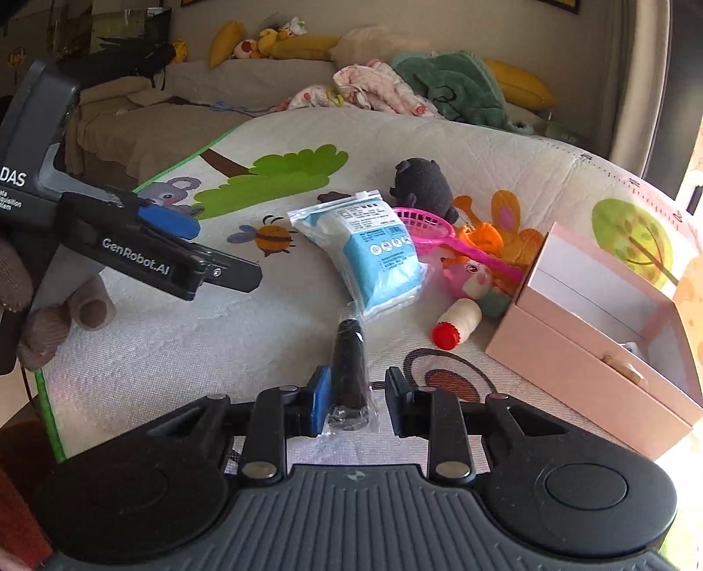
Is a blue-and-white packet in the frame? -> yep
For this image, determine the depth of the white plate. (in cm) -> not visible
